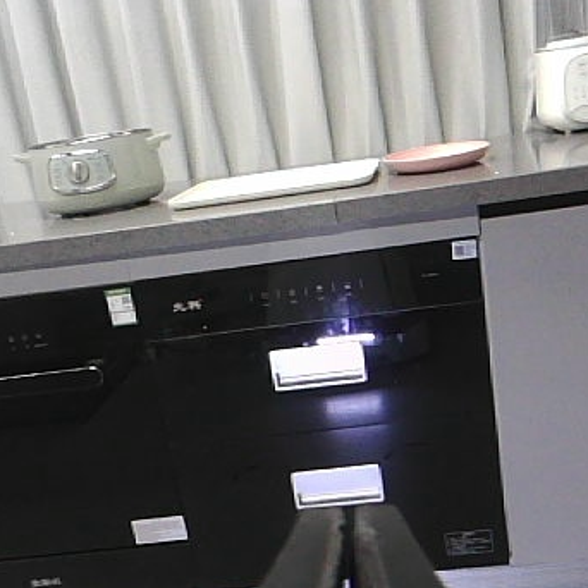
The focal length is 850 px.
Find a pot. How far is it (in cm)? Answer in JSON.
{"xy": [97, 172], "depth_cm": 157.0}
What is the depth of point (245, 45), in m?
1.871
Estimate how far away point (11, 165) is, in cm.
203.7
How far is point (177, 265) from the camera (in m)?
1.428
